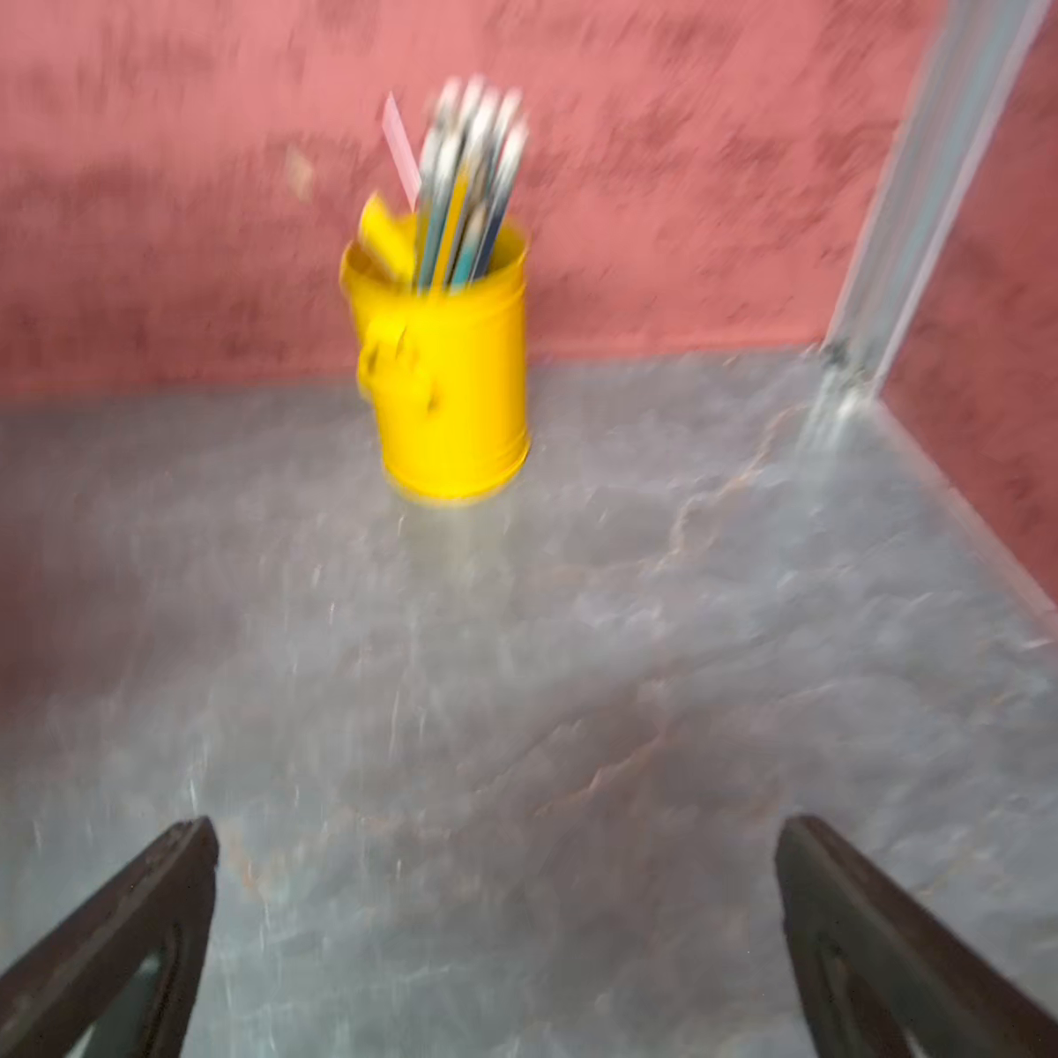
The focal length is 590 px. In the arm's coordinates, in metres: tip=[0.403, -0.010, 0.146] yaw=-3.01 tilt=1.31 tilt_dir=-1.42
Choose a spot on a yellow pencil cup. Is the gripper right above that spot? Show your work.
Yellow pencil cup: pixel (450, 368)
Going straight down, the gripper lands at: (522, 1034)
Error right in the image ≈ -0.023 m
Error up in the image ≈ 0.222 m
Image right, in the arm's axes = (cos(yaw), sin(yaw)) = (cos(-3.01), sin(-3.01)) = (-0.991, -0.131)
Image up, in the arm's axes = (-sin(yaw), cos(yaw)) = (0.131, -0.991)
Move = error right × image right + error up × image up = -0.023 × (-0.991, -0.131) + 0.222 × (0.131, -0.991) = (0.052, -0.217) m
Goal = tip + move = (0.403, -0.010) + (0.052, -0.217) = (0.455, -0.227) m
Distance to move = √(0.052² + (-0.217)²) = 0.223 m
Lined up (within 0.02 m)? 0.223 ≥ 0.02, so no
